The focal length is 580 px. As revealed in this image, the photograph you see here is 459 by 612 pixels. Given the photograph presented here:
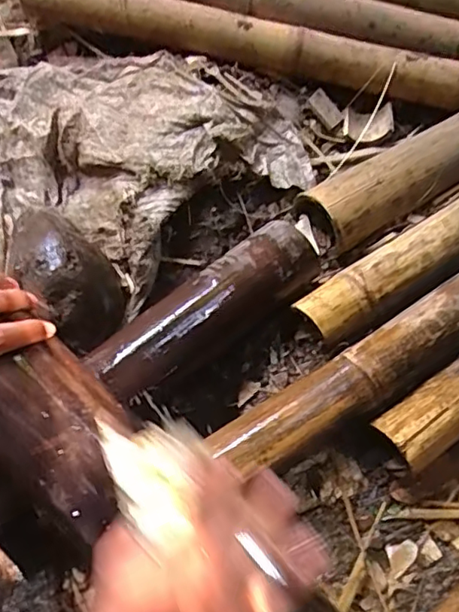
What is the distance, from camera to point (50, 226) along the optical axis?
59.6cm

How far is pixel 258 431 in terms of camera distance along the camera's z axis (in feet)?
1.780

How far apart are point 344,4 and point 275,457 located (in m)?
0.576

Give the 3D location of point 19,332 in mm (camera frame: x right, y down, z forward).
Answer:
(-153, 19, 417)

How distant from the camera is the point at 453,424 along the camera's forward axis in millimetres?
569

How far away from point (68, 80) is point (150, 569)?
60.4 cm

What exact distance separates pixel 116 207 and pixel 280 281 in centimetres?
20.6

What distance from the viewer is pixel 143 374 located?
548 millimetres

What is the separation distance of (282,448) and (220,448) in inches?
2.28

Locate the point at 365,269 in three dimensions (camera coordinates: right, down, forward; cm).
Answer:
(14.3, -3.8, 62.1)

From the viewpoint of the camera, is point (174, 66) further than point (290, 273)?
Yes

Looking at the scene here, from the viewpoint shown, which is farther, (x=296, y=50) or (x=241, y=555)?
(x=296, y=50)

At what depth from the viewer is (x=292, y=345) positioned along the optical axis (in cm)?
63.1

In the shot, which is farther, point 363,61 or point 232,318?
point 363,61

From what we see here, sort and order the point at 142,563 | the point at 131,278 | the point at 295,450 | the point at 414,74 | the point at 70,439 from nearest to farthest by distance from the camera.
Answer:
the point at 142,563 < the point at 70,439 < the point at 295,450 < the point at 131,278 < the point at 414,74

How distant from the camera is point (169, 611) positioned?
329mm

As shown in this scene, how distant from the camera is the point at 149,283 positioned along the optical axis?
0.638 m

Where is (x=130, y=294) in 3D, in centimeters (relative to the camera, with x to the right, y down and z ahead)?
(-11.4, -1.3, 66.7)

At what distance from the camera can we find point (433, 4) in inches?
31.48

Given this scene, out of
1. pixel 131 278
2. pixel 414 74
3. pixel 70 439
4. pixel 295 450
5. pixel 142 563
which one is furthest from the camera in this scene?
pixel 414 74

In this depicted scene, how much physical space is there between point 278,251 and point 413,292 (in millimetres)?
156

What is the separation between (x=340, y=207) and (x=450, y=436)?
0.853 feet

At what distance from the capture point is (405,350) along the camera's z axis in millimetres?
575
